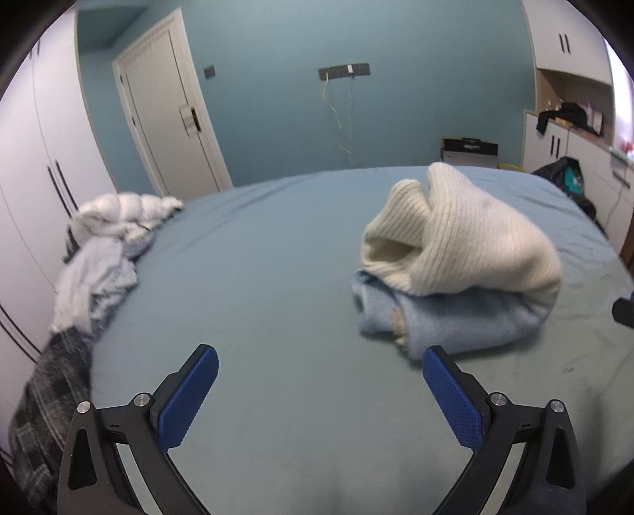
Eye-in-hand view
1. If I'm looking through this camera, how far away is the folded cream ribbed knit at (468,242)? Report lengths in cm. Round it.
21 centimetres.
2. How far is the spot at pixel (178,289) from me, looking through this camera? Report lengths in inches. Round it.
19 inches.
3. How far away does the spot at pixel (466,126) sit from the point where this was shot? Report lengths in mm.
1151 millimetres.
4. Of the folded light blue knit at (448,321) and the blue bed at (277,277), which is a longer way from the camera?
The blue bed.
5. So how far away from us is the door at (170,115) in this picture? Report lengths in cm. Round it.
134 centimetres.
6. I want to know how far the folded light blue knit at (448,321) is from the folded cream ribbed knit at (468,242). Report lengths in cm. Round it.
10 centimetres.
